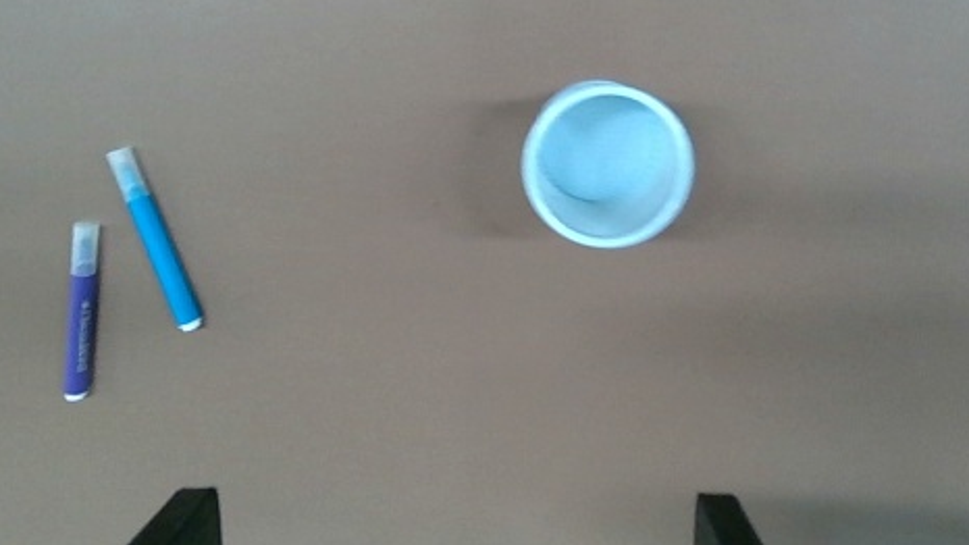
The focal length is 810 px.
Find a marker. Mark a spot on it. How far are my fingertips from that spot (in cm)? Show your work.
Where the fingertips would meet: pixel (467, 512), depth ~ 16.4 cm
Marker: pixel (152, 231), depth ~ 54.4 cm
Ahead = object depth - fingertip depth = 54.4 - 16.4 = 38.0 cm
Right of the fingertips ~ -23.9 cm
Down from the fingertips ~ -5.1 cm
Straight-line distance = sqrt(ahead**2 + right**2 + down**2) = sqrt(38.0**2 + (-23.9)**2 + (-5.1)**2) = 45.2 cm
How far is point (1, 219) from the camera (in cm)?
55.2
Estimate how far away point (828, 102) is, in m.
0.524
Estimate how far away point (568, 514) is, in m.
0.599
